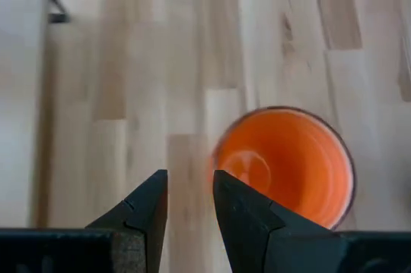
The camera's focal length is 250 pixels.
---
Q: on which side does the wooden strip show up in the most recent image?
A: right
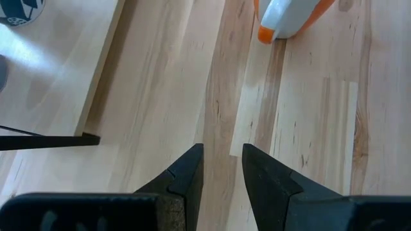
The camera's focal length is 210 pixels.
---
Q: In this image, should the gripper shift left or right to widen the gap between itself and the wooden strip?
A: left
